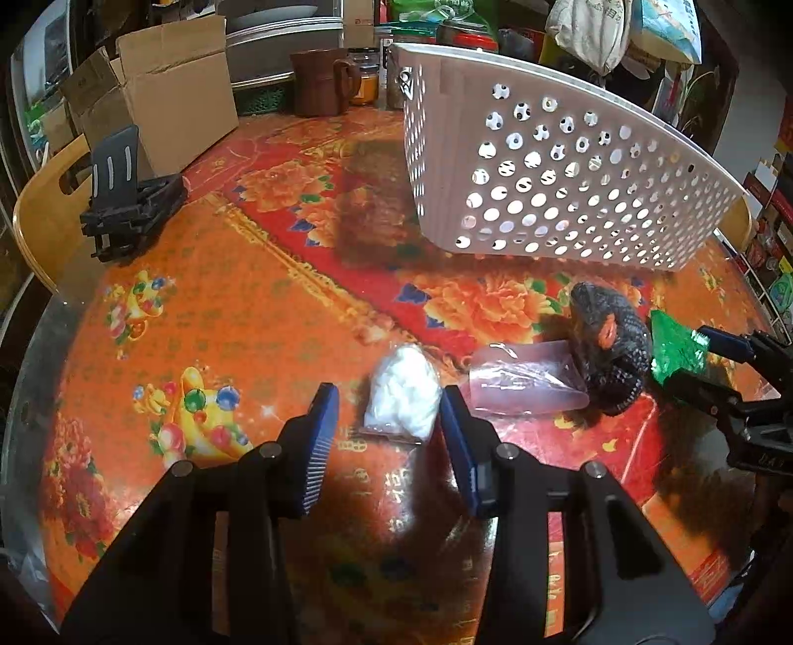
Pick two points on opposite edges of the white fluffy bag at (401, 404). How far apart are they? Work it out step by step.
Actual size ≈ 3.9 cm
Endpoints: (395, 438), (413, 344)
Size in pixels = sqrt((413 - 395)^2 + (438 - 344)^2) = 96 px
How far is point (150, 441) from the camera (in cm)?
11.3
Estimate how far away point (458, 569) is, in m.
0.090
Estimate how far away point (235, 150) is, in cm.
31.7
